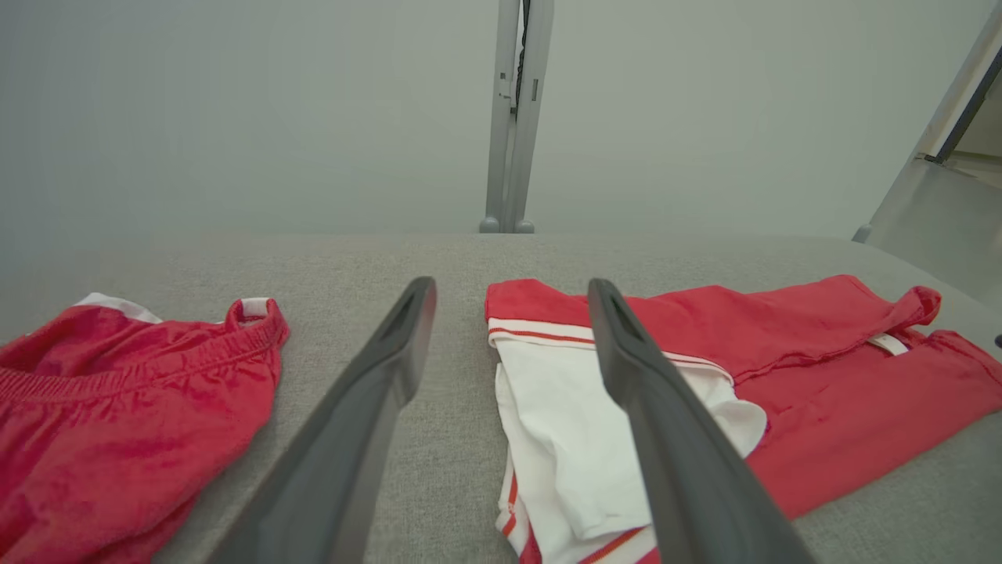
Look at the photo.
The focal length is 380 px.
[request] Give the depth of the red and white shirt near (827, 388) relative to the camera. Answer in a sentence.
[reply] From the lens, the red and white shirt near (827, 388) is about 0.264 meters away.
